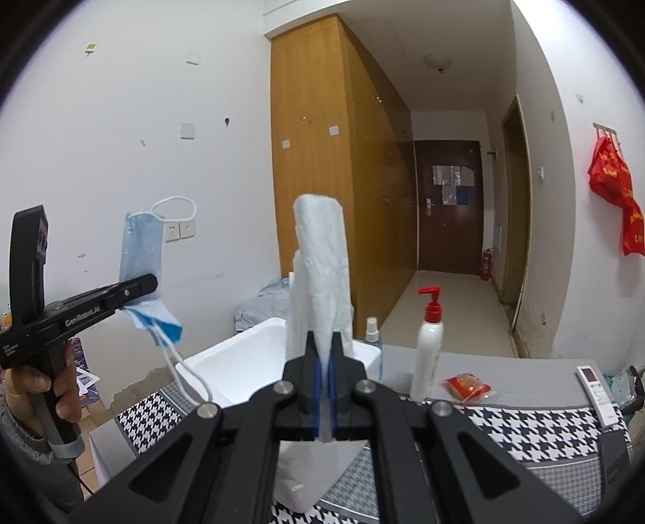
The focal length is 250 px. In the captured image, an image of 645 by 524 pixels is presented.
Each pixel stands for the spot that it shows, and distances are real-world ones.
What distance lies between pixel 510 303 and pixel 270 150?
2815 millimetres

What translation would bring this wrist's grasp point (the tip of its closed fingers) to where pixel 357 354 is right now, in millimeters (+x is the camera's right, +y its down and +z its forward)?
(37, 53, 134)

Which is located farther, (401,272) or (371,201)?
(401,272)

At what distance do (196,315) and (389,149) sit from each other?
2088 millimetres

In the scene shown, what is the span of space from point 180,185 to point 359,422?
130.3 centimetres

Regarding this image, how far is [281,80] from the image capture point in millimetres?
1366

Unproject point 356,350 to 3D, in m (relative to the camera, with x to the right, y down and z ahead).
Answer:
(0.038, 0.087, 0.271)

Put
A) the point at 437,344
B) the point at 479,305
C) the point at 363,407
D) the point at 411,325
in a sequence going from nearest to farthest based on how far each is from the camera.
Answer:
the point at 363,407, the point at 437,344, the point at 411,325, the point at 479,305

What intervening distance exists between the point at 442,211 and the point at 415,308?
70.54 inches

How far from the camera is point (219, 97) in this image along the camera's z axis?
1094mm

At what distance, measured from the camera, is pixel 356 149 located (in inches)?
54.16

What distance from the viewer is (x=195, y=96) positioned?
3.157 feet

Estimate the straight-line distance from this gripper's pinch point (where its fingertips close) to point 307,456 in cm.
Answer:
12.8

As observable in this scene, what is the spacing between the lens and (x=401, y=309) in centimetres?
248.1

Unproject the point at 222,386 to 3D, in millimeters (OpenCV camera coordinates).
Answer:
(-131, 147, 281)

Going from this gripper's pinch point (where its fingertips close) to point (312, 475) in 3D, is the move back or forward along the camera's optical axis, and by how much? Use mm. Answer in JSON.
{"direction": "forward", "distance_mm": 54}

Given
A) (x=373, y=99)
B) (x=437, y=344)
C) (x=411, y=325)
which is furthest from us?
(x=411, y=325)

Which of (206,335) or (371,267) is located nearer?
(206,335)

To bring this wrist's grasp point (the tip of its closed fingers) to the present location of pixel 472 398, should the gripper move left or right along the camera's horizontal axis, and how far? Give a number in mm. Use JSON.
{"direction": "right", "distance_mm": 251}

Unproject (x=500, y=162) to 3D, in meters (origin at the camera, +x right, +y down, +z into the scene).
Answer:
(2.155, -1.358, 2.185)

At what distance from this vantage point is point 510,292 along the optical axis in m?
2.153

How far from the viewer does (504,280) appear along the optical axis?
2.211 meters

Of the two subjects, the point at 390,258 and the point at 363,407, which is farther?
the point at 390,258

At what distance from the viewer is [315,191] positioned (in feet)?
4.908

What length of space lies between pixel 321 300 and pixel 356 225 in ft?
4.589

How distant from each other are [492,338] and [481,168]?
2.552m

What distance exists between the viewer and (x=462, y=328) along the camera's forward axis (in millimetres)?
1929
